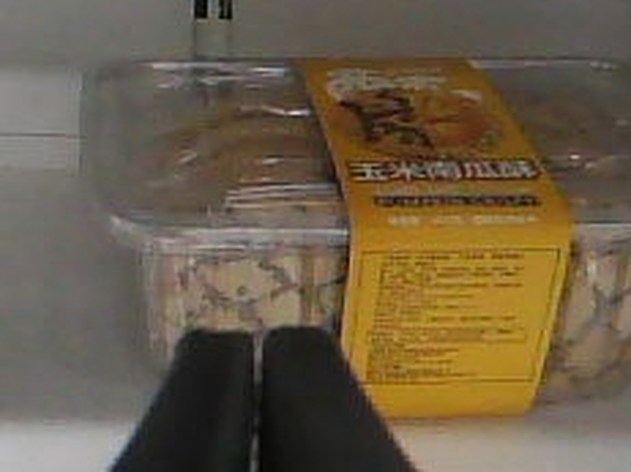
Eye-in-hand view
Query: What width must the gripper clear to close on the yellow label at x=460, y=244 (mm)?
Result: ~73 millimeters
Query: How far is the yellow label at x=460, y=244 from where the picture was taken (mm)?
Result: ~433 millimeters
